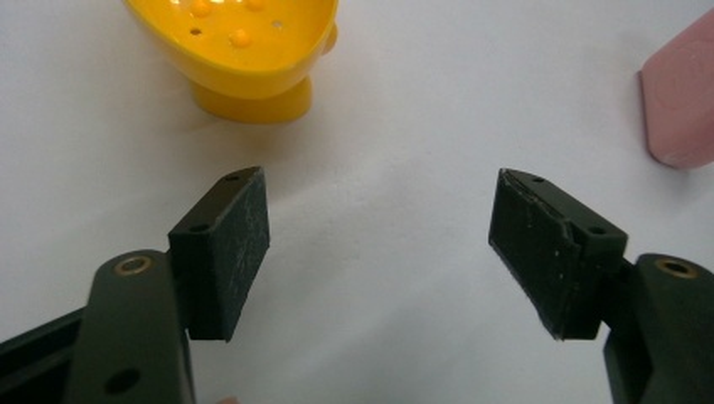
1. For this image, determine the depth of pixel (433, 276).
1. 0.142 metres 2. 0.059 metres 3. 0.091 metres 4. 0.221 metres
1
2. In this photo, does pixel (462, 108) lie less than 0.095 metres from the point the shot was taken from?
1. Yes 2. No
2
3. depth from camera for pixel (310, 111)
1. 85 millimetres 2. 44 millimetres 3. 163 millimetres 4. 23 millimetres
3
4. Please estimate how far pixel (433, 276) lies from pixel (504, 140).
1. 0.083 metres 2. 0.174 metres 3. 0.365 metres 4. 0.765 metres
1
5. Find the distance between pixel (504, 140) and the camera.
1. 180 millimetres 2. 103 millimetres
1
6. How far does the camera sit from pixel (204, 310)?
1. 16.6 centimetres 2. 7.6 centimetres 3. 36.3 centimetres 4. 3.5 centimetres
2
